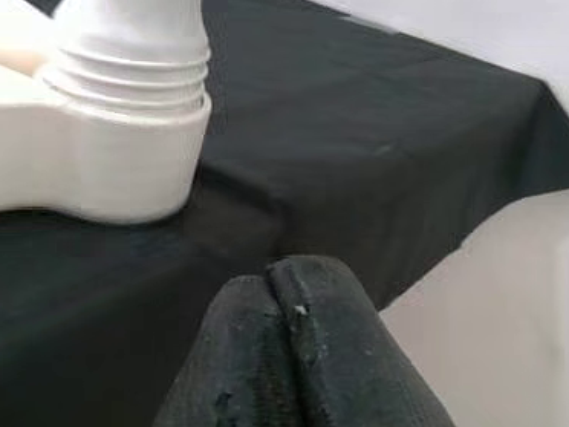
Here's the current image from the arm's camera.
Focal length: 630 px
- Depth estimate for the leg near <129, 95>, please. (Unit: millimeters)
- approximately 207 millimeters
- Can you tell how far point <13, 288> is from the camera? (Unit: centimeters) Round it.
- approximately 19 centimeters
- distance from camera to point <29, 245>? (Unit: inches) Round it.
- approximately 8 inches
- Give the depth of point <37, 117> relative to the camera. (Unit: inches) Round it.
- approximately 8 inches
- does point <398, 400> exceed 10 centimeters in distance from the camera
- no
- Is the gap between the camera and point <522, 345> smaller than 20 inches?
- no
